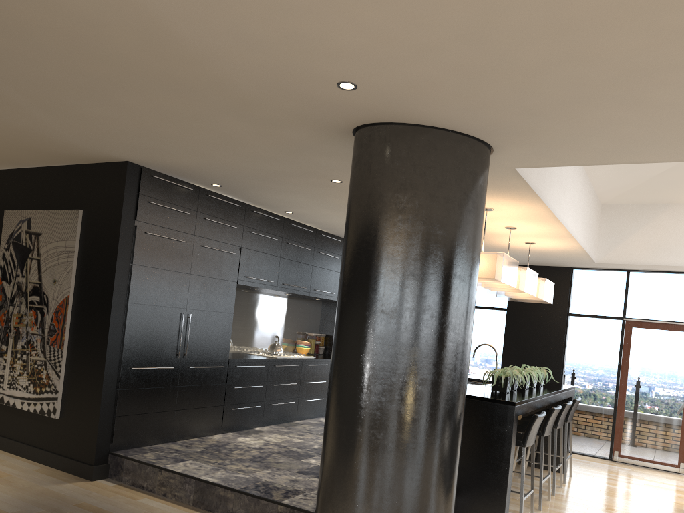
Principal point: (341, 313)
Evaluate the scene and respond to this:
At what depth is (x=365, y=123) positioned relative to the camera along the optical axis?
3.49 meters

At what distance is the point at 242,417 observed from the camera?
6625 millimetres

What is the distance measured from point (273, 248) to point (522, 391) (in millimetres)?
3182

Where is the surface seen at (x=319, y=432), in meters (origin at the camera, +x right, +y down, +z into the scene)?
(-0.27, 1.42, 7.03)

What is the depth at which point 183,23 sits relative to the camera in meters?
2.49

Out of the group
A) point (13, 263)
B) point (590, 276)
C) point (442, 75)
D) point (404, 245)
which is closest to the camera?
point (442, 75)

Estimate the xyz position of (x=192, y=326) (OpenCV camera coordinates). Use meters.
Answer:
(-1.48, 0.14, 5.84)

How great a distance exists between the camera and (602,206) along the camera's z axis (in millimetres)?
8137

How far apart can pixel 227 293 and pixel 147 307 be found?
1.07m

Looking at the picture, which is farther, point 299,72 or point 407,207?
point 407,207

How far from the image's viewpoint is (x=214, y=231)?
236 inches

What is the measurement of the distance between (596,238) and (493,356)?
7.97ft

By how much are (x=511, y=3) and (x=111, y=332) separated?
4103 millimetres

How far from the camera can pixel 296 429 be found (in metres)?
7.08

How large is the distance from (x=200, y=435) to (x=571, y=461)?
14.3 ft

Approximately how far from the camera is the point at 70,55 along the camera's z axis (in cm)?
295

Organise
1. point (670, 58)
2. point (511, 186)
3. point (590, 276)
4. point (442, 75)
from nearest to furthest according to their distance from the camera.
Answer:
point (670, 58) → point (442, 75) → point (511, 186) → point (590, 276)

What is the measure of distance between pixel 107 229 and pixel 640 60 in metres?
4.23

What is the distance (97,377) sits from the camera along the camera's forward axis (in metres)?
5.04

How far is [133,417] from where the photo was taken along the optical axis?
529 centimetres

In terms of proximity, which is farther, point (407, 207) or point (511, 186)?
point (511, 186)

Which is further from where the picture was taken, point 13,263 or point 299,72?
point 13,263

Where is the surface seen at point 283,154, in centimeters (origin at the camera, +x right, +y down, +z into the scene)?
(-43, -117, 435)
